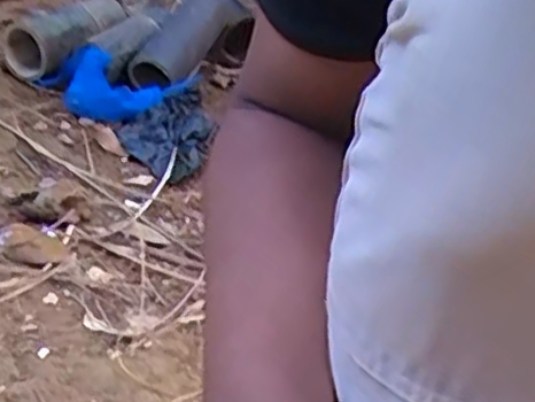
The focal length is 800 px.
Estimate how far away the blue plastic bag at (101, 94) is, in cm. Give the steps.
Opposite edges: (36, 83), (200, 76)
Real size ≈ 26.0 cm
Apparent size = √((200 - 36)² + (83 - 76)²) = 164 px
Depth = focal length · real size / apparent size = 800 · 26.0 / 164 = 126.8 cm
